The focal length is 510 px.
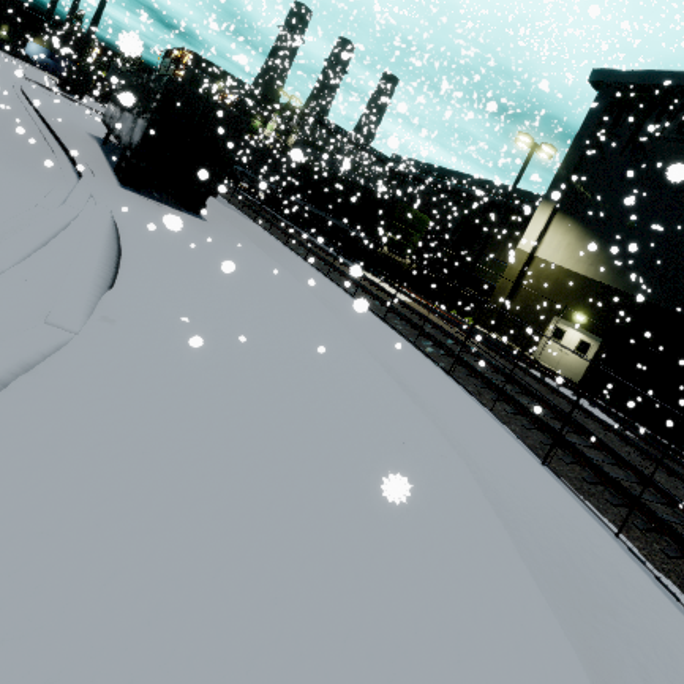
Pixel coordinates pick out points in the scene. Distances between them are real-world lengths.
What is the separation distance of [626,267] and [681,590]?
19952 millimetres

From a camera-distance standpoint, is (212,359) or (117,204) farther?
(117,204)

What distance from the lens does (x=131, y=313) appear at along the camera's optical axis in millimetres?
6870

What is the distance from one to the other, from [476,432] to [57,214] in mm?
8641

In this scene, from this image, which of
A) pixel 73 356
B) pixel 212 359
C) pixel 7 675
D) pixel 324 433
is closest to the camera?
pixel 7 675

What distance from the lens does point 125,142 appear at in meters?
18.3

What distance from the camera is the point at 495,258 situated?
31.7 m

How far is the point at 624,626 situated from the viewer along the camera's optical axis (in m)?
5.49

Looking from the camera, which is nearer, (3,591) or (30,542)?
(3,591)

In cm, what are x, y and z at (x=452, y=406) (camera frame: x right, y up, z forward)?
(229, -129, 1024)

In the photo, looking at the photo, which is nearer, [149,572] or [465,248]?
[149,572]

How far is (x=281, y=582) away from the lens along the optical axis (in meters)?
3.60

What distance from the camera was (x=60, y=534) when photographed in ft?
10.7

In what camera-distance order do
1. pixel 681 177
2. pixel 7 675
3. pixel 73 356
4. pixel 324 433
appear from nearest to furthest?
pixel 7 675
pixel 681 177
pixel 73 356
pixel 324 433

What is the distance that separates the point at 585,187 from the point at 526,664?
88.7ft

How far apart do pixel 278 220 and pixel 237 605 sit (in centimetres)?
2909

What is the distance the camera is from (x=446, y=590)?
4.25 metres

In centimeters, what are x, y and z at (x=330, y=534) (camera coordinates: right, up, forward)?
(-6, -154, 430)

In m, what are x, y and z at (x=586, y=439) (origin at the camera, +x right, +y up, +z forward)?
(6.22, -2.45, 12.39)

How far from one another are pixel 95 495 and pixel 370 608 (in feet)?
6.58

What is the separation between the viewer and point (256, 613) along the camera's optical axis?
3270mm

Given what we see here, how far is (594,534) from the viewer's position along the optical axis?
7.24 meters

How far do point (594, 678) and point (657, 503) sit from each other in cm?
642
